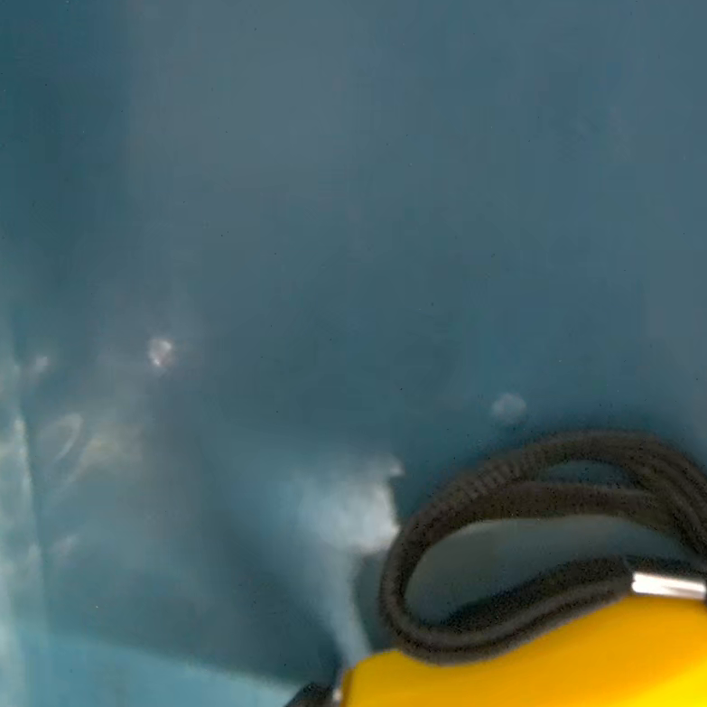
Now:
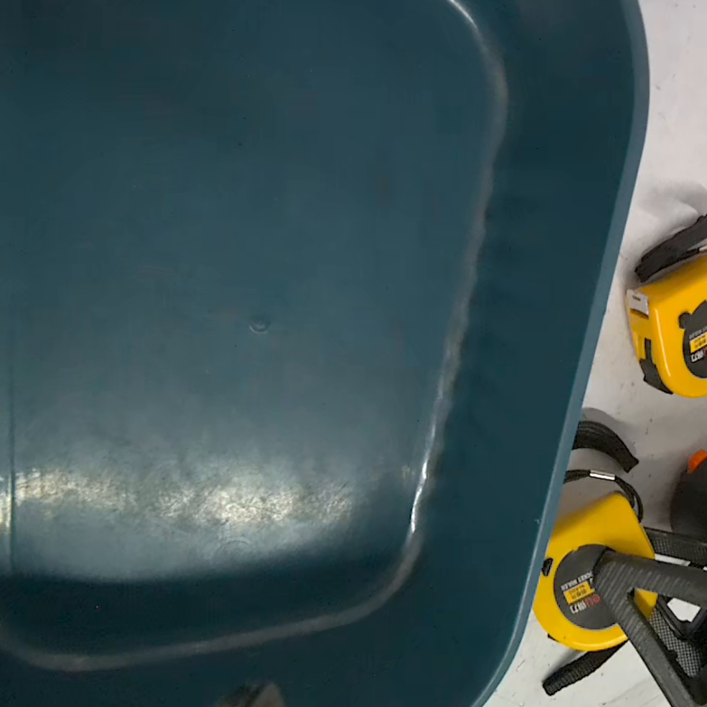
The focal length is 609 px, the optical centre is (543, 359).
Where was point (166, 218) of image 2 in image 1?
[348, 190]
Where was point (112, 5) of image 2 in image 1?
out of view
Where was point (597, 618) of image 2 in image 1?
out of view
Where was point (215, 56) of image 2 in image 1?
out of view
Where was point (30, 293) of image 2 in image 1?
[67, 346]
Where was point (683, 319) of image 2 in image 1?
moved
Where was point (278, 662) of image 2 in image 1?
out of view
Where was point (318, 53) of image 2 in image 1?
out of view
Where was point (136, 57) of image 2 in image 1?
out of view
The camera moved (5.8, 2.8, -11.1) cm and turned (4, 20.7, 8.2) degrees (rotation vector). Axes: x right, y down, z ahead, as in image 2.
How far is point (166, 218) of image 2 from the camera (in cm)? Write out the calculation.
Same point in image 1: (348, 190)
Lens distortion: small, but non-square pixels can throw off triangulation
Depth ≈ 16.8 cm
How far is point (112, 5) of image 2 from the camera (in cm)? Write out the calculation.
Same point in image 1: out of view, so can't triangulate
Depth ≈ 14.8 cm
